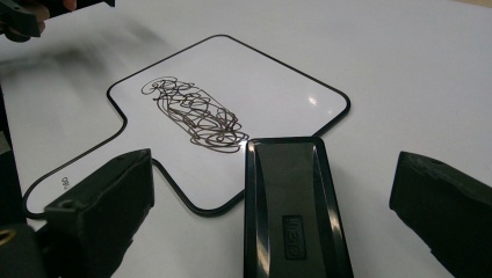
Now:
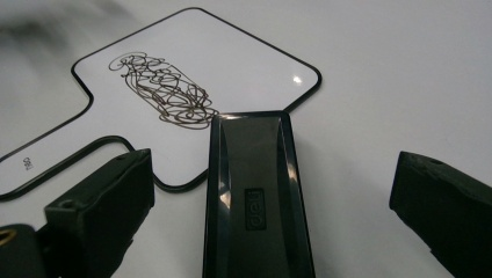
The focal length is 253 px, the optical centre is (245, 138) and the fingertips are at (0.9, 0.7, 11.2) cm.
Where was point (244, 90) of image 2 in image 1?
[273, 115]
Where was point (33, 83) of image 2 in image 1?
[72, 106]
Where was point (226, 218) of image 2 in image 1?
[265, 245]
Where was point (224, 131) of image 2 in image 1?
[259, 156]
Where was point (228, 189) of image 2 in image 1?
[265, 215]
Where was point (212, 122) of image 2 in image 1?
[247, 146]
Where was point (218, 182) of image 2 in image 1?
[255, 208]
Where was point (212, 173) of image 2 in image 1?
[249, 198]
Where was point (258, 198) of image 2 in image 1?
[296, 226]
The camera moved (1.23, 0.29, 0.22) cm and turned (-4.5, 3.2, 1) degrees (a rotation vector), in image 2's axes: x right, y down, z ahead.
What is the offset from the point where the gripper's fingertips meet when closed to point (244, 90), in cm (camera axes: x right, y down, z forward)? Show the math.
In image 1: (273, 115)
Lens distortion: small
Corrected for the turn = (273, 115) rotated by (4.5, -3.2, -1) degrees = (258, 95)
Disparity in x = 258 - 244 = 14 px
Pixels from centre = 258 - 245 = 13 px
Depth = (focal length · move right - pixels from centre · move ahead) / disparity = (253 · 1.23 - 13 · 0.22) / 14 = (311.19 - 2.86) / 14 = 308.33 / 14 = 22.0 cm
Right of the camera = (x - centre x) · depth / focal length = (244 - 245) · 22.0 / 253 = -0.1 cm
Down from the camera = (y - centre y) · depth / focal length = (90 - 138) · 22.0 / 253 = -4.2 cm
Offset = (right, down, depth) - fingertips = (-0.1, -4.2, 22.0) - (0.9, 0.7, 11.2) = (-1.0, -4.9, 10.8) cm
Would closing now pinch that exact spot? no
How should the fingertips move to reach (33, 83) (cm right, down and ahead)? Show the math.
In image 1: (72, 106)
Lens distortion: small, but the point shifts too little to triangulate reliably
Depth by eye ≈ 25.1 cm
Right of the camera ≈ -21.3 cm
Down from the camera ≈ -5.5 cm
Offset = (right, down, depth) - fingertips = (-21.3, -5.5, 25.1) - (0.9, 0.7, 11.2) = (-22.2, -6.2, 13.9) cm
Would closing now pinch that exact spot? no
